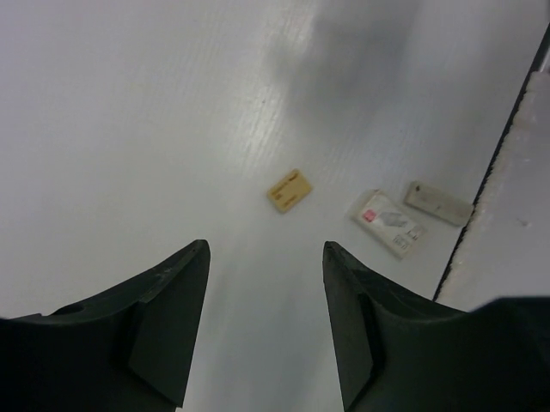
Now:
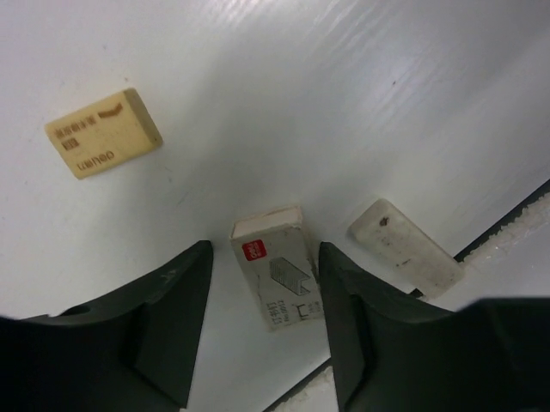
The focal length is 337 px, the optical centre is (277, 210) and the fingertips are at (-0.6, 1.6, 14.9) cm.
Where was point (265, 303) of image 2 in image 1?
[391, 241]
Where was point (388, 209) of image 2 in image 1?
[417, 182]
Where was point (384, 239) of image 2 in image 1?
[422, 197]
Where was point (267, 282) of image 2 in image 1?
[385, 229]
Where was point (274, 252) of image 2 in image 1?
[379, 211]
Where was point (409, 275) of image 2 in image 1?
[443, 214]
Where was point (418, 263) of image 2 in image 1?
[445, 207]
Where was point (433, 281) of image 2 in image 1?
[458, 214]
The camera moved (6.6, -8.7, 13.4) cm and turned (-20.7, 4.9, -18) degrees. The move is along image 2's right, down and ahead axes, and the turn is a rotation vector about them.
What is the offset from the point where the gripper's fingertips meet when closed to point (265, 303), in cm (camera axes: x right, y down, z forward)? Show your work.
In image 1: (391, 241)
Lens distortion: small
With the camera's turn undone = (391, 241) rotated by (20.7, -4.9, 18) degrees = (365, 149)
Shift in y = 149 - 303 = -154 px
Pixels from centre = 149 - 210 = -61 px
Depth = (focal length * move down - pixels from centre * move ahead) / shift = (337 * (-8.7) - (-61) * 13.4) / (-154) = (-2931.9 - (-817.4)) / (-154) = -2114.5 / (-154) = 13.7 cm
Right of the camera = (x - centre x) * depth / focal length = (265 - 277) * 13.7 / 337 = -0.5 cm
Down from the camera = (y - centre y) * depth / focal length = (303 - 210) * 13.7 / 337 = 3.8 cm
From the fingertips = (right, down, depth) - fingertips = (-0.5, 3.8, 13.7) - (-0.6, 1.6, 14.9) = (0.1, 2.2, -1.2) cm
Is that point where the fingertips would close? yes
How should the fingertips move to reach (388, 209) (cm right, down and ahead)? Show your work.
In image 1: (417, 182)
Lens distortion: small
With the camera's turn undone = (417, 182) rotated by (20.7, -4.9, 18) degrees = (415, 100)
Shift in y = 100 - 209 = -109 px
Pixels from centre = 100 - 210 = -110 px
Depth = (focal length * move down - pixels from centre * move ahead) / shift = (337 * (-8.7) - (-110) * 13.4) / (-109) = (-2931.9 - (-1474)) / (-109) = -1457.9 / (-109) = 13.4 cm
Right of the camera = (x - centre x) * depth / focal length = (388 - 277) * 13.4 / 337 = 4.4 cm
Down from the camera = (y - centre y) * depth / focal length = (209 - 210) * 13.4 / 337 = 0.0 cm
From the fingertips = (right, down, depth) - fingertips = (4.4, 0.0, 13.4) - (-0.6, 1.6, 14.9) = (5.0, -1.6, -1.5) cm
Is that point where the fingertips would close? no
